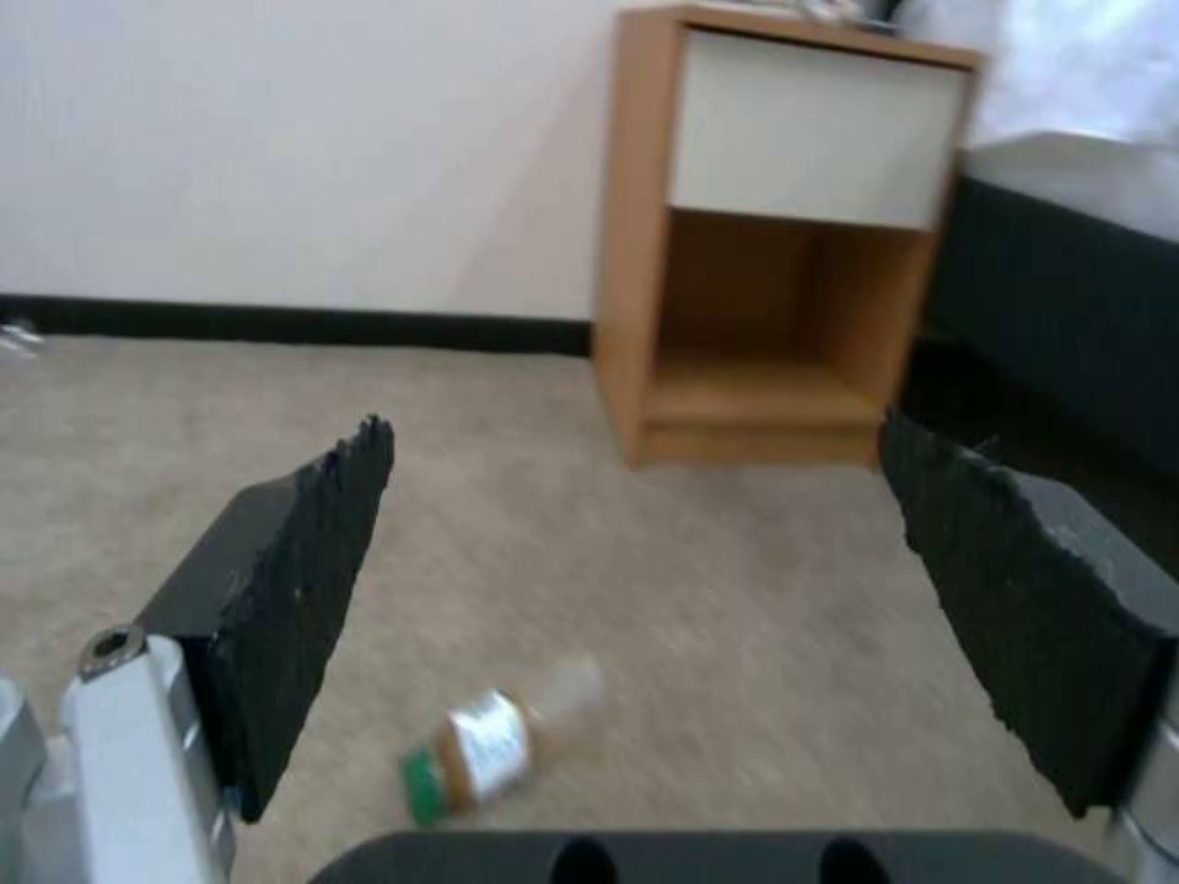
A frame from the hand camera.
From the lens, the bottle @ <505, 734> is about 0.440 m away.
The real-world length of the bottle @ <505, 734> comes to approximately 0.191 m.
